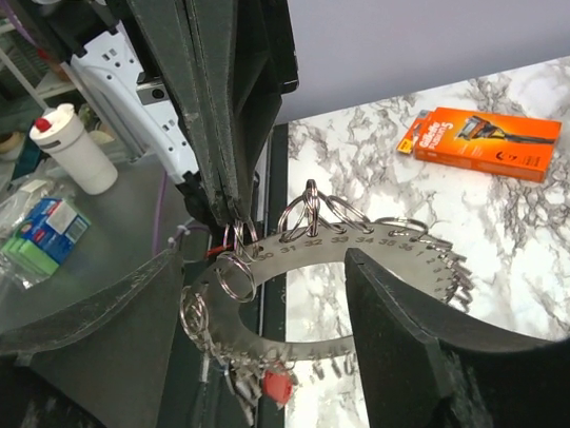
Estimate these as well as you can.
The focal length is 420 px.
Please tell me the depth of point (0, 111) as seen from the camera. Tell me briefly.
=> I'd say 272.2 centimetres.
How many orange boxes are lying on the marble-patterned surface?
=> There is one orange box on the marble-patterned surface.
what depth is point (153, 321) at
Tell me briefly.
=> Looks like 11.4 centimetres.
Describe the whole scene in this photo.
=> Black gripper fingers are in the foreground near a flat metal plate with printed numbers and many wire rings around its edge. Behind it is a white marble-patterned surface with an orange box on it. To the left, a white container with a red top and some plastic-wrapped items sit on a dark surface.
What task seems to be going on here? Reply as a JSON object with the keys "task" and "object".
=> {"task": "handling or hanging up a numbered plate with a gripper", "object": "flat metal plate with wire rings around its edge"}
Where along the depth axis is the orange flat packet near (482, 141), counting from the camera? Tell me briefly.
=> That's 59.6 centimetres.
